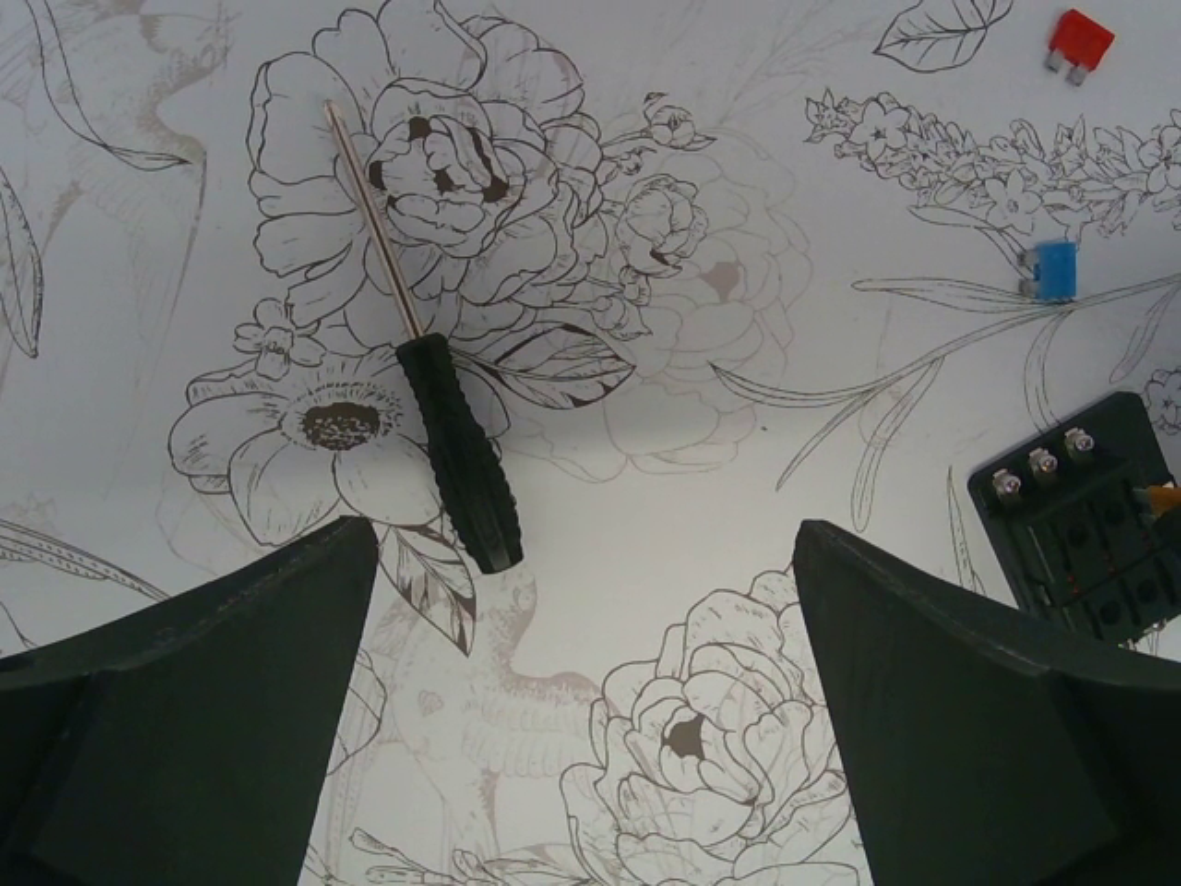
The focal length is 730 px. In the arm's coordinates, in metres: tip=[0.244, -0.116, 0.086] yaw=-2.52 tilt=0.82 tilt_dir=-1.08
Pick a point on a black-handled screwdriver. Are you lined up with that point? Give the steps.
Black-handled screwdriver: pixel (469, 475)
Where the gripper would land if lowered straight down: (534, 485)
Gap right in the image ≈ -0.020 m
Gap up in the image ≈ 0.005 m
Image right, in the arm's axes = (cos(yaw), sin(yaw)) = (cos(-2.52), sin(-2.52)) = (-0.813, -0.582)
Image up, in the arm's axes = (-sin(yaw), cos(yaw)) = (0.582, -0.813)
Move = gap right · image right + gap up · image up = -0.020 · (-0.813, -0.582) + 0.005 · (0.582, -0.813) = (0.019, 0.008) m
Target = tip + move = (0.244, -0.116) + (0.019, 0.008) = (0.263, -0.108) m
Distance to move = √(0.019² + 0.008²) = 0.021 m
Lined up (within 0.02 m)? 0.021 ≥ 0.02, so no
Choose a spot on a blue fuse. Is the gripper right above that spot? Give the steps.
Blue fuse: pixel (1052, 259)
Where the gripper would land if lowered straight down: (534, 485)
Gap right in the image ≈ 0.179 m
Gap up in the image ≈ 0.076 m
Image right, in the arm's axes = (cos(yaw), sin(yaw)) = (cos(-2.52), sin(-2.52)) = (-0.813, -0.582)
Image up, in the arm's axes = (-sin(yaw), cos(yaw)) = (0.582, -0.813)
Move = gap right · image right + gap up · image up = 0.179 · (-0.813, -0.582) + 0.076 · (0.582, -0.813) = (-0.101, -0.166) m
Target = tip + move = (0.244, -0.116) + (-0.101, -0.166) = (0.143, -0.282) m
Distance to move = √((-0.101)² + (-0.166)²) = 0.194 m
Lined up (within 0.02 m)? 0.194 ≥ 0.02, so no
